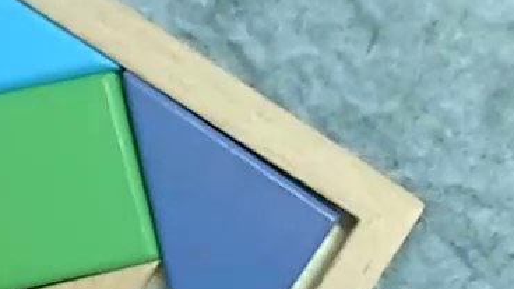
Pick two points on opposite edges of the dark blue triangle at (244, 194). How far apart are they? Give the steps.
True size: about 2.7 cm
Opposite edges: (153, 215), (295, 183)
Apparent size = sqrt((295 - 153)^2 + (215 - 183)^2) = 146 px
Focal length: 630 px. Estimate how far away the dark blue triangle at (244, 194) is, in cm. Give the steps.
Depth = focal length * true size / apparent size = 630 * 2.7 / 146 = 11.7 cm
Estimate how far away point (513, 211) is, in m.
0.13
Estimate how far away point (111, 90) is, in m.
0.12
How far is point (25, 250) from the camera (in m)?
0.12
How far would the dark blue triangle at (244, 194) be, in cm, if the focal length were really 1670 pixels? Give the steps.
Depth = focal length * true size / apparent size = 1670 * 2.7 / 146 = 30.9 cm
